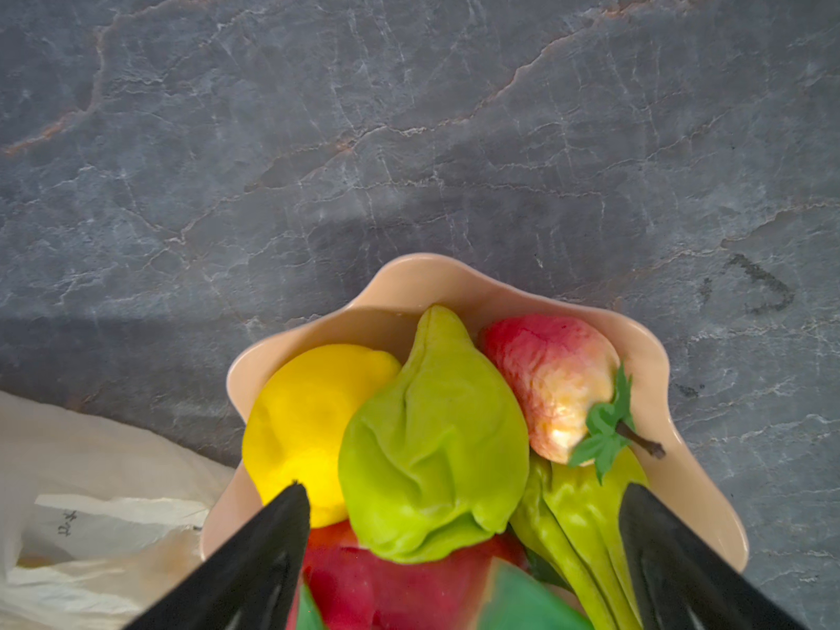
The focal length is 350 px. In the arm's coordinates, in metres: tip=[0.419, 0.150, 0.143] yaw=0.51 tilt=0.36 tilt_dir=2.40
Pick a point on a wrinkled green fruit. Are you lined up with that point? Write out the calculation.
Wrinkled green fruit: at (433, 469)
Spot straight below the gripper: (459, 504)
Offset right in the picture ≈ -0.007 m
Offset up in the picture ≈ 0.008 m
Picture right, in the arm's axes = (cos(yaw), sin(yaw)) = (cos(0.51), sin(0.51)) = (0.873, 0.488)
Picture up, in the arm's axes = (-sin(yaw), cos(yaw)) = (-0.488, 0.873)
Move = offset right × picture right + offset up × picture up = -0.007 × (0.873, 0.488) + 0.008 × (-0.488, 0.873) = (-0.010, 0.004) m
Goal = tip + move = (0.419, 0.150) + (-0.010, 0.004) = (0.409, 0.154) m
Distance to move = √((-0.010)² + 0.004²) = 0.011 m
Lined up (within 0.02 m)? 0.011 < 0.02, so yes
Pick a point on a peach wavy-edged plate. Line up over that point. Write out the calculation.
Peach wavy-edged plate: at (407, 273)
Spot straight below the gripper: (459, 504)
Offset right in the picture ≈ -0.030 m
Offset up in the picture ≈ 0.056 m
Picture right, in the arm's axes = (cos(yaw), sin(yaw)) = (cos(0.51), sin(0.51)) = (0.873, 0.488)
Picture up, in the arm's axes = (-sin(yaw), cos(yaw)) = (-0.488, 0.873)
Move = offset right × picture right + offset up × picture up = -0.030 × (0.873, 0.488) + 0.056 × (-0.488, 0.873) = (-0.054, 0.034) m
Goal = tip + move = (0.419, 0.150) + (-0.054, 0.034) = (0.365, 0.184) m
Distance to move = √((-0.054)² + 0.034²) = 0.064 m
Lined up already (within 0.02 m)? 0.064 ≥ 0.02, so no
